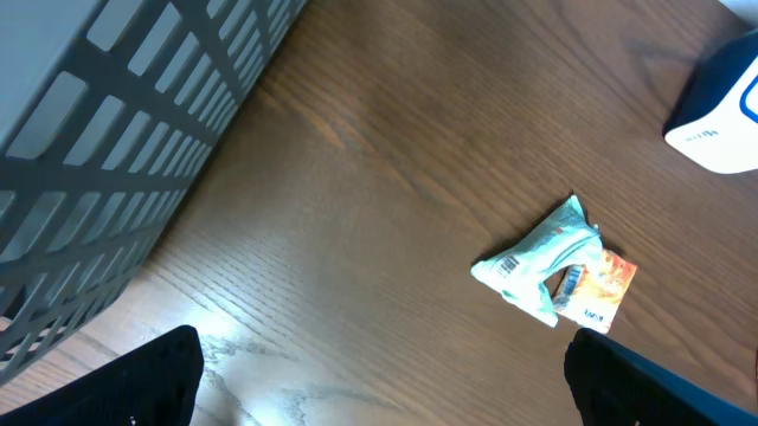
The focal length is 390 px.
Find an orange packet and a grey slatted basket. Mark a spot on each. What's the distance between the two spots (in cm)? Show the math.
Orange packet: at (590, 291), depth ~ 36.2 cm
Grey slatted basket: at (109, 143), depth ~ 14.6 cm
Difference in the image plane ~ 31.9 cm
Depth difference = 36.2 - 14.6 = 21.6 cm
Total distance = sqrt(difference in the image plane**2 + depth difference**2) = sqrt(31.9**2 + 21.6**2) = 38.5 cm
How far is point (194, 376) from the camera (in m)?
0.096
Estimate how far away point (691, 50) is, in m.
0.406
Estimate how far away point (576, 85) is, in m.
0.385
